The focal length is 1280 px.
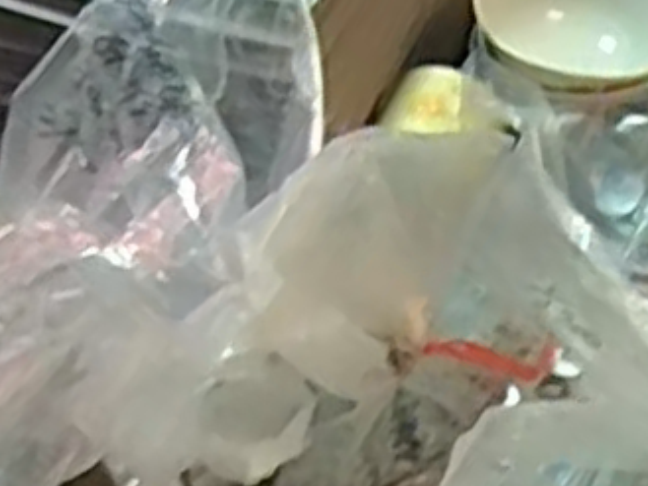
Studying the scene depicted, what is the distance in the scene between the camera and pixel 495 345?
80.3 centimetres

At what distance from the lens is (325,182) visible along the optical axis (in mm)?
638

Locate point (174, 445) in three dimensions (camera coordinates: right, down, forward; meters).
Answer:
(-0.072, 0.098, 0.622)

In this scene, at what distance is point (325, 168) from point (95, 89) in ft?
0.828

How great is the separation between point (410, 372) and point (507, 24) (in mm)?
303

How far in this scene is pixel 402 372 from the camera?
0.728m

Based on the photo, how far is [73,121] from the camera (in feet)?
2.781

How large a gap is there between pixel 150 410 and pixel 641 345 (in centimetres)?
24.9

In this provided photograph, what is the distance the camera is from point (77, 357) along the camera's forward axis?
2.070 feet

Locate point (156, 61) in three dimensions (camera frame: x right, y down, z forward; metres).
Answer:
(-0.103, -0.112, 0.801)

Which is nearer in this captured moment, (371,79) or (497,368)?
(497,368)

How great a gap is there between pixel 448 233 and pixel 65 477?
252mm

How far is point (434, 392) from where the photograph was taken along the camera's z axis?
75.3cm

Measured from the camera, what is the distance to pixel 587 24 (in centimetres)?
91.2

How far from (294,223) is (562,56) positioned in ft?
1.223

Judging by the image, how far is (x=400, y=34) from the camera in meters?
0.909

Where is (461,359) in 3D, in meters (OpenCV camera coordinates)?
(0.082, 0.069, 0.757)

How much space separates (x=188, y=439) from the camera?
24.65 inches

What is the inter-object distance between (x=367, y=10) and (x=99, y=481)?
36.8 centimetres
